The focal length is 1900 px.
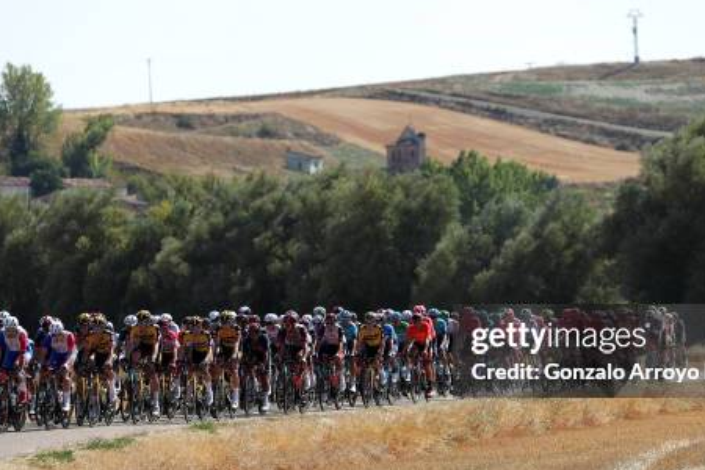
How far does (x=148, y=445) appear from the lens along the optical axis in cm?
2726

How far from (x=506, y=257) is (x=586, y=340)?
42.4 m

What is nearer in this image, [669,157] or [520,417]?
[520,417]

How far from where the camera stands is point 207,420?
34.2m

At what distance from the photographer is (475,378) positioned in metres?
37.9

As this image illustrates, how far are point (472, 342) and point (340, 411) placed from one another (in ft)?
11.2

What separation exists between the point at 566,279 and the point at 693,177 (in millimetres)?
7413

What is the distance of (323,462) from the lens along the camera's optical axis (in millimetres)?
29331

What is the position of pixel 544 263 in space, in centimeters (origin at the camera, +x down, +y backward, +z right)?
(117, -7688, 776)

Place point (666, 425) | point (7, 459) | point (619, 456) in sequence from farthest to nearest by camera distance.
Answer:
point (666, 425) → point (619, 456) → point (7, 459)

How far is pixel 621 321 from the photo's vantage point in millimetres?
36049

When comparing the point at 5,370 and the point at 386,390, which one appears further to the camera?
the point at 386,390

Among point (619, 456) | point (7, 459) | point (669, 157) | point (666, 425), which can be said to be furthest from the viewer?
point (669, 157)

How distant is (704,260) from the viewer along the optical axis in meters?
71.1

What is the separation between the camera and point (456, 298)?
79.8 metres

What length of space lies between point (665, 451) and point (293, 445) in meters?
5.82

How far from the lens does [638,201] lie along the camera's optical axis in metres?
73.6

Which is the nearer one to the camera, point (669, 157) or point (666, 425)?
point (666, 425)

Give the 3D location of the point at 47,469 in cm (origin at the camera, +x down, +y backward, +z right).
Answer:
(290, -2355, -377)

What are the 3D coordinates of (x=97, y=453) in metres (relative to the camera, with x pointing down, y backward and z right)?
(2.98, -25.92, -3.47)

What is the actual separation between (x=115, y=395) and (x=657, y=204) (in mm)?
41795

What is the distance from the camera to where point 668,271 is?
72.3m

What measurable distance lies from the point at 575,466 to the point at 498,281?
161 feet
